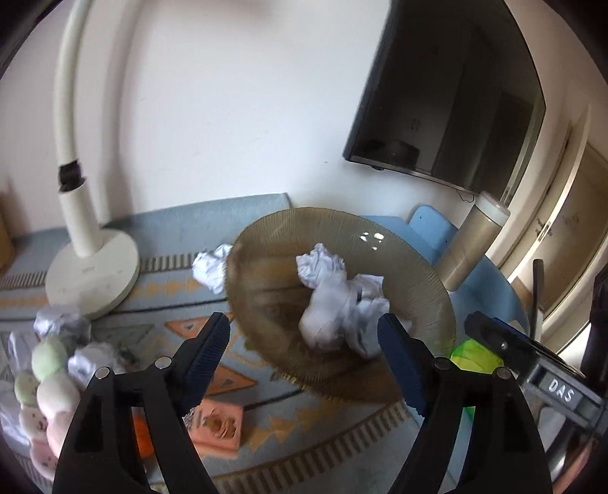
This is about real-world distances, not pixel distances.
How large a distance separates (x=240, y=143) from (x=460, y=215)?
808 mm

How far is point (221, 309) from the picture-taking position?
247 mm

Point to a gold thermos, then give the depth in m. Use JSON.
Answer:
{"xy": [471, 247], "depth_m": 0.322}

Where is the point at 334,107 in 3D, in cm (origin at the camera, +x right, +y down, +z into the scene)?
(5.2, -23.2, 31.6)

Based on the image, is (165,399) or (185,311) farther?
(185,311)

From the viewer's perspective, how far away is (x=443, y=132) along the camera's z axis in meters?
0.29

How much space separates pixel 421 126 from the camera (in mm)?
273

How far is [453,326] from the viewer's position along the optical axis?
212 millimetres

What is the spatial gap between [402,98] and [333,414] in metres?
0.37

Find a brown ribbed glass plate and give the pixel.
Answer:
(266,262)

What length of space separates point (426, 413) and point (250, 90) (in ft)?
1.16

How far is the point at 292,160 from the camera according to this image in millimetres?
357

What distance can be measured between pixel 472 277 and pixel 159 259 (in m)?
0.56

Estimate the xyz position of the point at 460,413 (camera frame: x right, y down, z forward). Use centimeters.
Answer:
(4.6, 4.6, 4.4)

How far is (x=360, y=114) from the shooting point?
0.24m

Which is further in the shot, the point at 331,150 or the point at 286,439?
the point at 331,150

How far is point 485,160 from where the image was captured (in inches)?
15.46

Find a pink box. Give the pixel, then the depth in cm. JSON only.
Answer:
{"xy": [220, 426], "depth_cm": 14.0}

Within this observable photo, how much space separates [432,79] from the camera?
0.722ft

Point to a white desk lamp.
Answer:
[91,274]

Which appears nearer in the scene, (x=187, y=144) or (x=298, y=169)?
(x=187, y=144)
